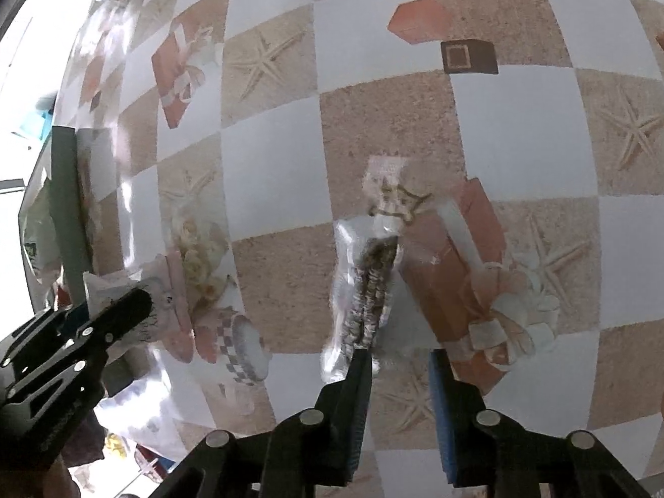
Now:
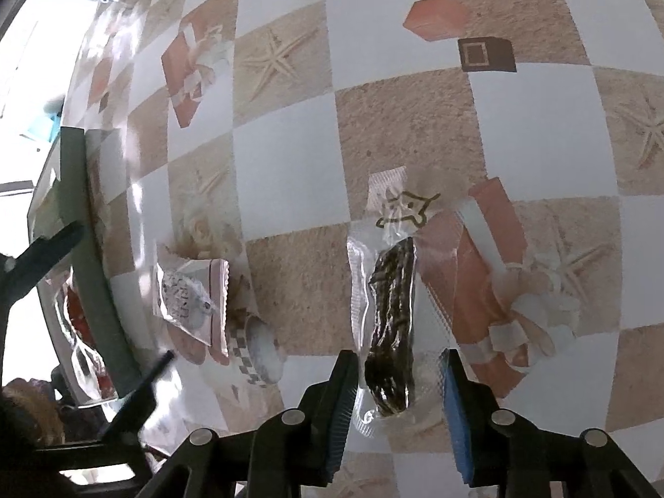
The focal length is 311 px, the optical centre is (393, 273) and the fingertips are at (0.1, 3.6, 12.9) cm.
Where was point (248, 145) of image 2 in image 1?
[235, 146]
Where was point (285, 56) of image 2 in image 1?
[273, 58]
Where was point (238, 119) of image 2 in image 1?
[226, 120]
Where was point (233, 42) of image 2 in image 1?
[222, 44]
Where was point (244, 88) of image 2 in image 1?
[233, 89]
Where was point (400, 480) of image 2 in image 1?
[384, 476]
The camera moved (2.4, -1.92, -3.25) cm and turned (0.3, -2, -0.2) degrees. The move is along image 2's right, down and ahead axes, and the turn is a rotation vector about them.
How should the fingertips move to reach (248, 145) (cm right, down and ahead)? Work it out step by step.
Match in image 1: (235, 146)
Lens distortion: too large to triangulate
Depth ≈ 17.9 cm
Right of the camera ≈ -9.7 cm
Down from the camera ≈ -8.5 cm
Offset = (right, down, depth) - fingertips = (-9.7, -8.5, 17.9) - (0.1, 3.6, 12.9) = (-9.8, -12.1, 5.0) cm
Would closing now pinch that exact spot? no
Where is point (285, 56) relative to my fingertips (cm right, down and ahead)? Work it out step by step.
Match in image 1: (273, 58)
Lens distortion: too large to triangulate
Depth ≈ 15.6 cm
Right of the camera ≈ -7.0 cm
Down from the camera ≈ -14.1 cm
Offset = (right, down, depth) - fingertips = (-7.0, -14.1, 15.6) - (0.1, 3.6, 12.9) = (-7.1, -17.7, 2.7) cm
Would closing now pinch that exact spot? no
